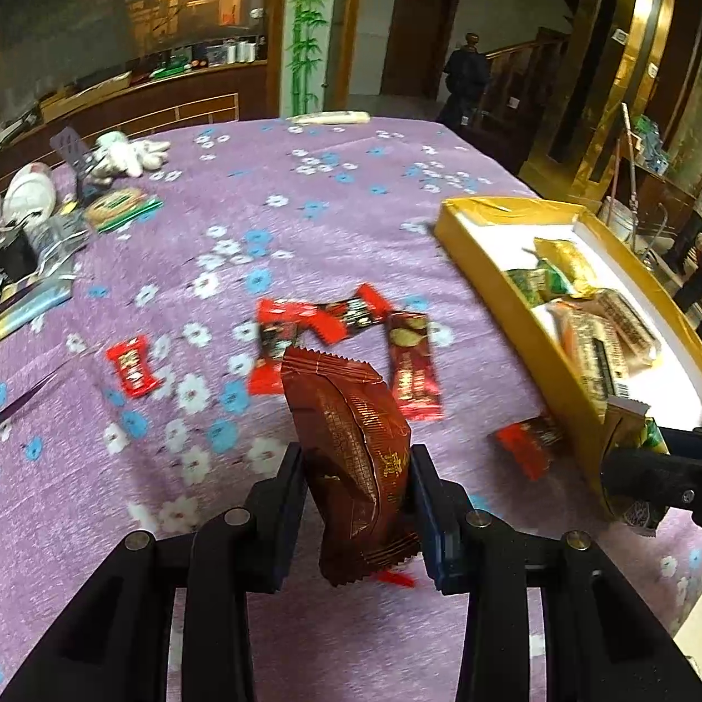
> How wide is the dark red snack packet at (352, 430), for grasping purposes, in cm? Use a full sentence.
Side to side, the width of the dark red snack packet at (352, 430) is about 3.5 cm.
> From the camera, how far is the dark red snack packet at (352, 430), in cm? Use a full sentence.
The depth of the dark red snack packet at (352, 430) is 10.2 cm.
